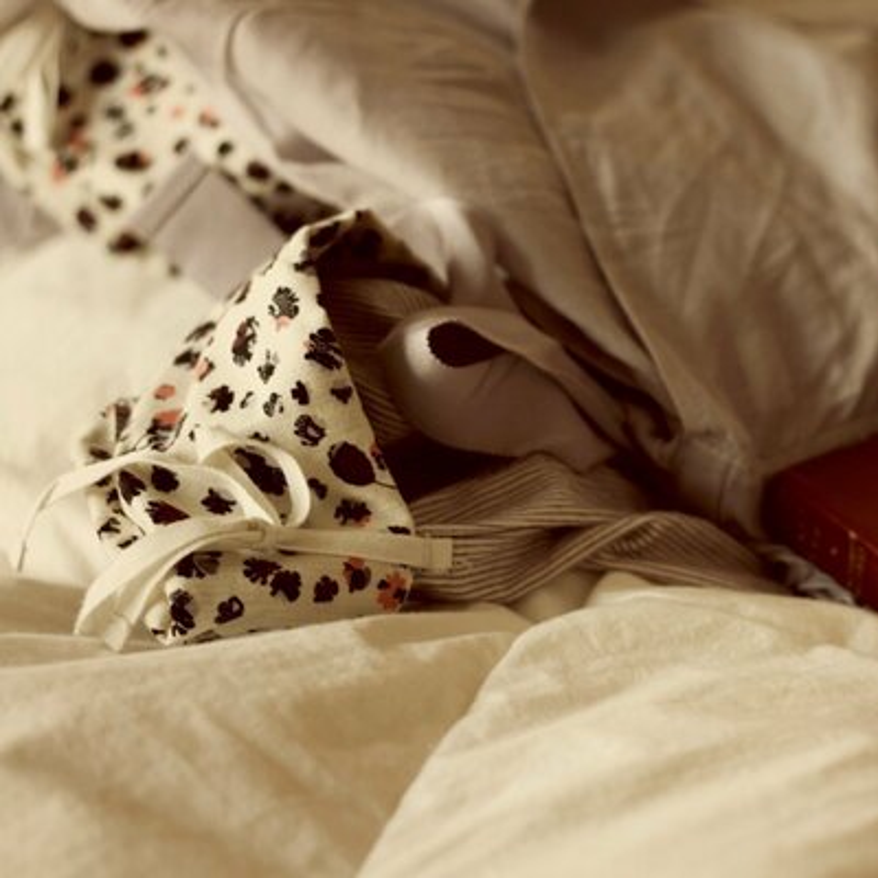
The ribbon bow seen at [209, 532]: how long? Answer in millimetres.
111 mm
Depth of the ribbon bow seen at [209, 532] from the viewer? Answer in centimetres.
53.7 cm
